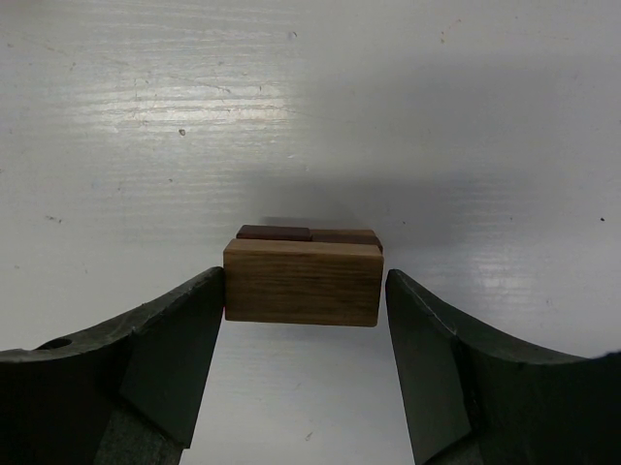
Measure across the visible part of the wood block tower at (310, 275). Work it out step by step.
Physical span ≈ 5.8 cm
Opposite edges: (224, 272), (381, 279)
Apparent span = √((381 - 224)² + (279 - 272)²) = 157 px
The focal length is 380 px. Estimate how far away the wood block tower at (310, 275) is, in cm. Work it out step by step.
Depth = focal length × physical span / apparent span = 380 × 5.8 / 157 = 14.0 cm
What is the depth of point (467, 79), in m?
0.164
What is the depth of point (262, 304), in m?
0.145
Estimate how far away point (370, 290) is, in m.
0.143
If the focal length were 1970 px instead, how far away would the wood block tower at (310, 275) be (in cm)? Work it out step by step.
Depth = focal length × physical span / apparent span = 1970 × 5.8 / 157 = 72.8 cm
